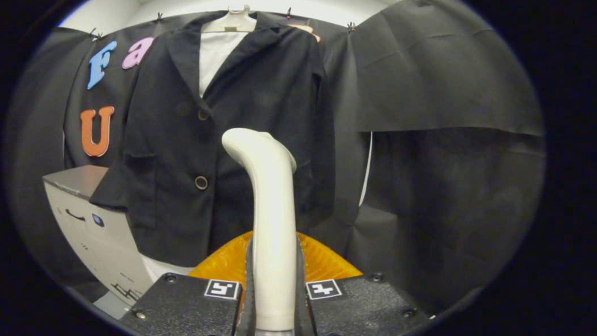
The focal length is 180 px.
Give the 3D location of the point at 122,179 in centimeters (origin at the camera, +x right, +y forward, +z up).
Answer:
(-32.6, 22.2, -3.1)

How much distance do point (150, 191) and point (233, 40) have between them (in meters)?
0.383

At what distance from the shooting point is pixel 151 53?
23.0cm

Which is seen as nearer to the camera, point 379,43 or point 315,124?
point 315,124

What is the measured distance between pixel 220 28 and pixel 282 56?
0.610 feet

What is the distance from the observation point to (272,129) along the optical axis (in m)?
0.304

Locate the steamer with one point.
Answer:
(272, 225)

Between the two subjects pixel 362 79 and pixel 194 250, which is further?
pixel 362 79

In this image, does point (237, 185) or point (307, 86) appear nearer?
point (237, 185)

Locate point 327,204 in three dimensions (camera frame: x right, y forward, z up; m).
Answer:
(0.073, 0.446, -0.104)

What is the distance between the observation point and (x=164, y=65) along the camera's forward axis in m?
0.229

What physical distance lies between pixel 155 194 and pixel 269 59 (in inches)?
14.27

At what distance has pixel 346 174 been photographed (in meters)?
0.860

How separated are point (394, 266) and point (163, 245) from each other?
0.878m

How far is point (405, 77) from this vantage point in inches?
20.44

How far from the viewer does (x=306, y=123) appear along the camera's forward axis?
32.0 centimetres

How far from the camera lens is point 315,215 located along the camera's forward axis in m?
0.399

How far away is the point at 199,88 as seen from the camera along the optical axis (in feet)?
0.849
